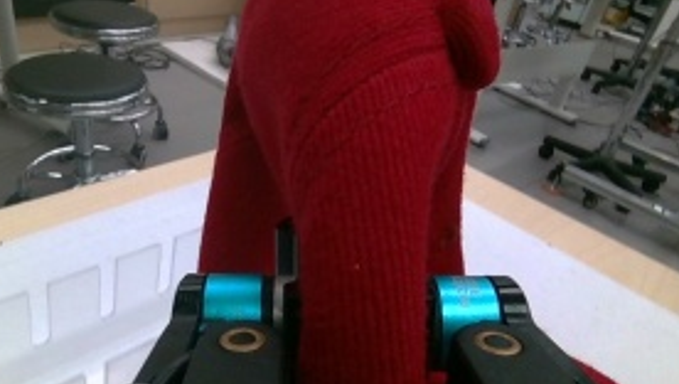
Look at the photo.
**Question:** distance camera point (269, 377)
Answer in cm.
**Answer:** Approx. 6.3cm.

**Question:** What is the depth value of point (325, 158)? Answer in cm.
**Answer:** Approx. 7.7cm.

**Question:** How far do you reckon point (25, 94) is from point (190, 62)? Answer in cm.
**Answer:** Approx. 149.0cm.

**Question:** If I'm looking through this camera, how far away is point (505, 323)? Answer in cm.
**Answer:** Approx. 8.4cm.

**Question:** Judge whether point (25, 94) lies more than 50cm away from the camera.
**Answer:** Yes.

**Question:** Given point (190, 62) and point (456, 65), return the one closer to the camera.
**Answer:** Point (456, 65).

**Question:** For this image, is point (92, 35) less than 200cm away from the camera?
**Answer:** Yes.

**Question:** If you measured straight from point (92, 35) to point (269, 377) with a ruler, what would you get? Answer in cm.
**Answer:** Approx. 165.9cm.

